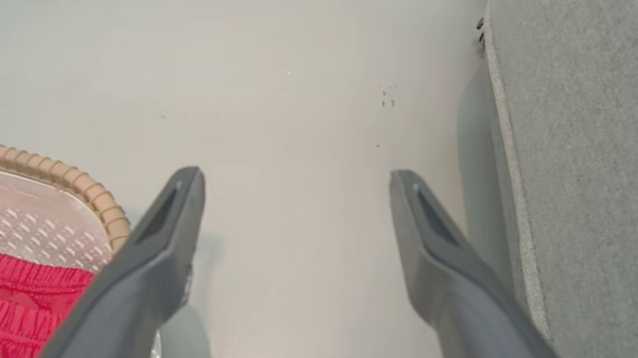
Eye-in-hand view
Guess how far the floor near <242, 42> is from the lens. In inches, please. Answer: 18.4
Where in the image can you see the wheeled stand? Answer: Not in this picture.
